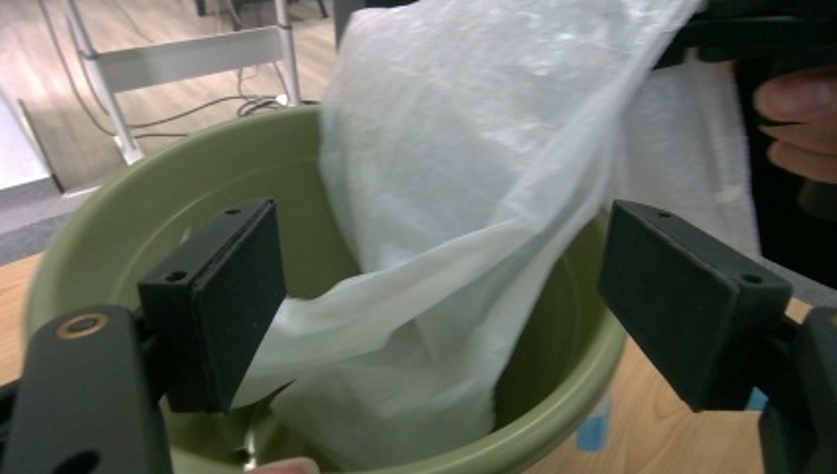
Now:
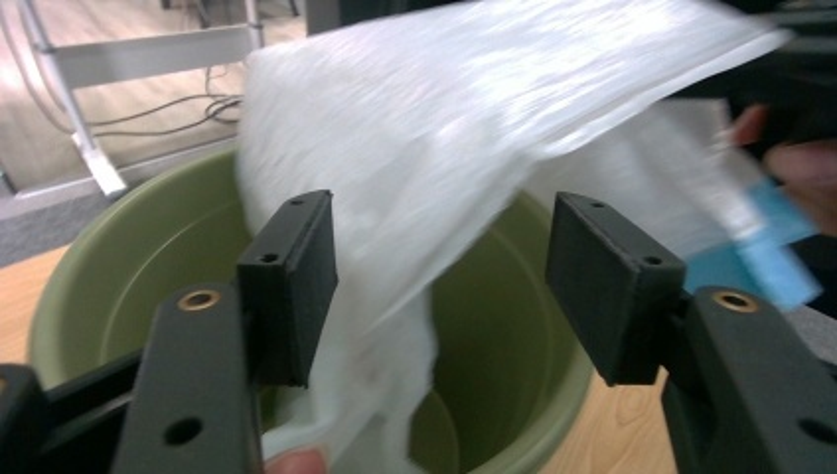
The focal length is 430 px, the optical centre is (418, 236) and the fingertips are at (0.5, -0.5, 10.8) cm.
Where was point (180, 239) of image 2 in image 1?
[191, 212]
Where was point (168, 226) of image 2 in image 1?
[180, 196]
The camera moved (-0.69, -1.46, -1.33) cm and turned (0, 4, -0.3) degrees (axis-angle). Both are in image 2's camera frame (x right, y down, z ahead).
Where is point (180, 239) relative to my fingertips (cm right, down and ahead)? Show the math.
In image 1: (191, 212)
Lens distortion: small
Corrected for the turn = (191, 212) rotated by (0, -4, 0.3) degrees = (151, 210)
Parallax in x = 151 - 180 = -29 px
Pixels from centre = 151 - 418 = -267 px
Depth = (focal length * move right - pixels from centre * move ahead) / parallax = (430 * (-0.69) - (-267) * (-1.33)) / (-29) = (-296.7 - 355.11) / (-29) = -651.81 / (-29) = 22.5 cm
Right of the camera = (x - centre x) * depth / focal length = (180 - 418) * 22.5 / 430 = -12.5 cm
Down from the camera = (y - centre y) * depth / focal length = (239 - 236) * 22.5 / 430 = 0.2 cm
Offset = (right, down, depth) - fingertips = (-12.5, 0.2, 22.5) - (0.5, -0.5, 10.8) = (-13.0, 0.7, 11.7) cm
Would closing now pinch that exact spot? no
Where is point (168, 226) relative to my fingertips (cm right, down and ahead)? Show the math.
In image 1: (180, 196)
Lens distortion: small
Corrected for the turn = (180, 196) rotated by (0, -4, 0.3) degrees = (139, 193)
Parallax in y = 193 - 226 = -33 px
Pixels from centre = 193 - 236 = -43 px
Depth = (focal length * move down - pixels from centre * move ahead) / parallax = (430 * (-1.46) - (-43) * (-1.33)) / (-33) = (-627.8 - 57.19) / (-33) = -684.99 / (-33) = 20.8 cm
Right of the camera = (x - centre x) * depth / focal length = (168 - 418) * 20.8 / 430 = -12.1 cm
Down from the camera = (y - centre y) * depth / focal length = (226 - 236) * 20.8 / 430 = -0.5 cm
Offset = (right, down, depth) - fingertips = (-12.1, -0.5, 20.8) - (0.5, -0.5, 10.8) = (-12.6, 0.0, 10.0) cm
Would closing now pinch that exact spot? no
